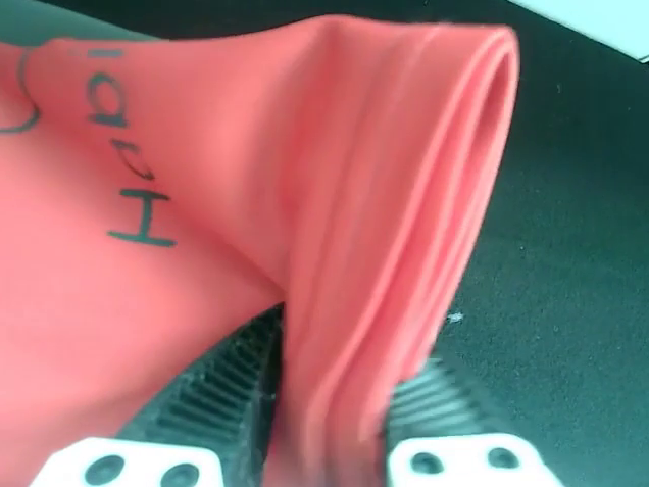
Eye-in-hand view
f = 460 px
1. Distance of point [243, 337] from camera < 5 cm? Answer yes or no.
No
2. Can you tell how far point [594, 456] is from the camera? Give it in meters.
Point [594, 456] sits about 0.26 m away.
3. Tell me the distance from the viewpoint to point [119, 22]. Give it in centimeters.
Roughly 20 cm from the viewpoint.
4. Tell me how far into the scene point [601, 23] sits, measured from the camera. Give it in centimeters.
It's 30 cm away.
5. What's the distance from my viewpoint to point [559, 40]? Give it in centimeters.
Roughly 30 cm.
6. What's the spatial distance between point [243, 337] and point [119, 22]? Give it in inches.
Just about 6 in.
